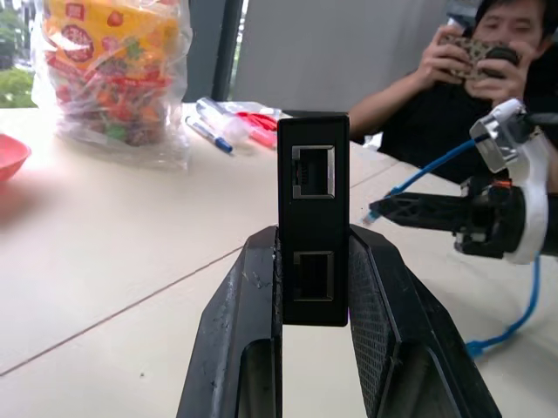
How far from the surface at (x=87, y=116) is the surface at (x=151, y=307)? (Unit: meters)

0.25 meters

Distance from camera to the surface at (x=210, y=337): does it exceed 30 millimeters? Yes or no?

yes

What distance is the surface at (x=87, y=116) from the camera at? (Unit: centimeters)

36 centimeters

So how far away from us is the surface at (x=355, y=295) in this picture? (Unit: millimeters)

83 millimeters

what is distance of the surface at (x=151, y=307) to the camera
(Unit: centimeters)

22 centimeters

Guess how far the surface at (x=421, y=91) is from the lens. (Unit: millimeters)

750 millimeters

